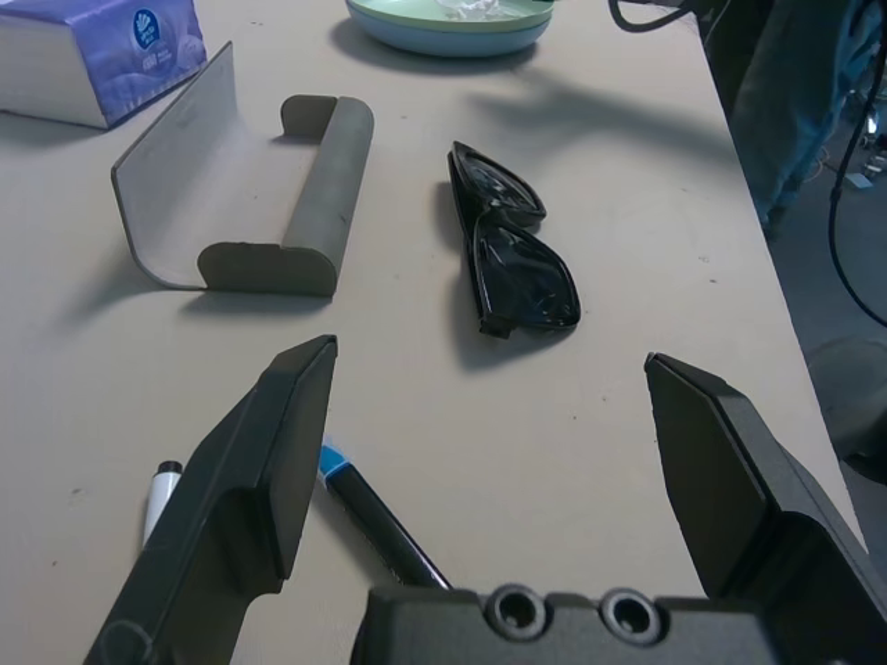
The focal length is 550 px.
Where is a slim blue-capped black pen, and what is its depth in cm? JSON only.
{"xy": [370, 509], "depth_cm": 17.5}
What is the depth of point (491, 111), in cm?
41.1
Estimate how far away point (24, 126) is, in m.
0.35
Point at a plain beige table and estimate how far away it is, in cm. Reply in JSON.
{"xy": [595, 182], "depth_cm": 34.9}
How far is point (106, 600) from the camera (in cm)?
15.8
